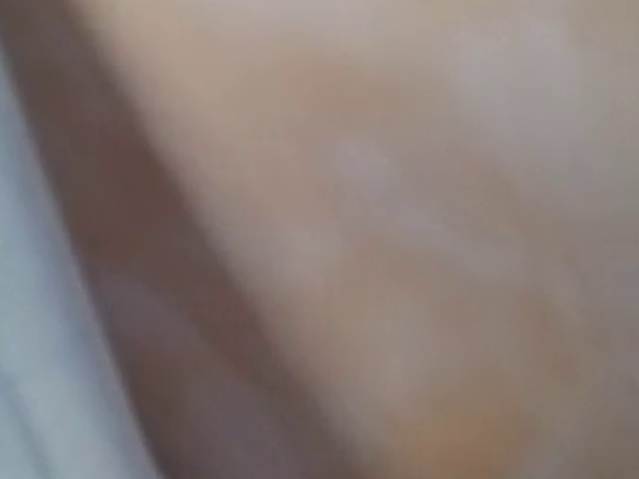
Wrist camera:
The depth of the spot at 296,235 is 8.9 centimetres.
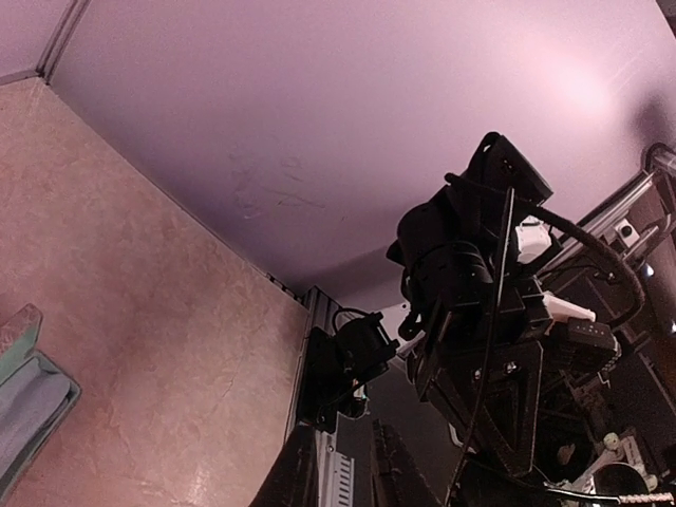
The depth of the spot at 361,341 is 50.9 centimetres.
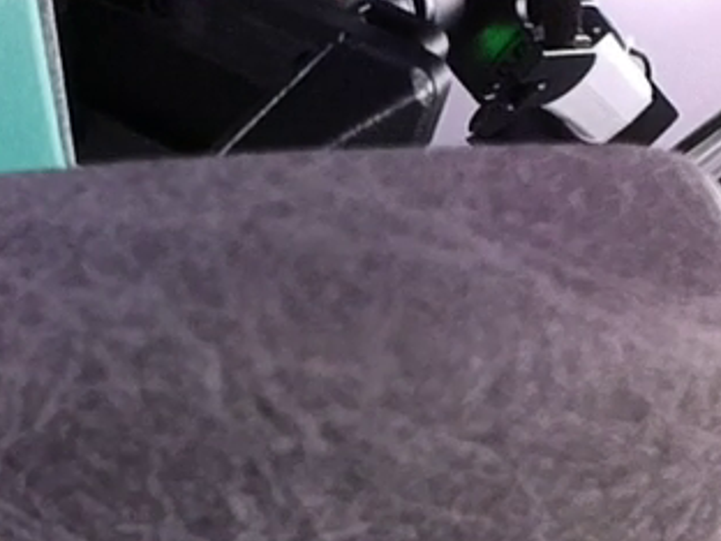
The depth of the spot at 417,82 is 16.4 centimetres.
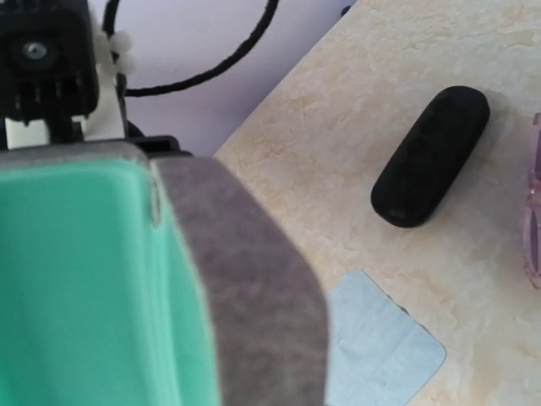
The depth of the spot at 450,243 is 36.8 centimetres.
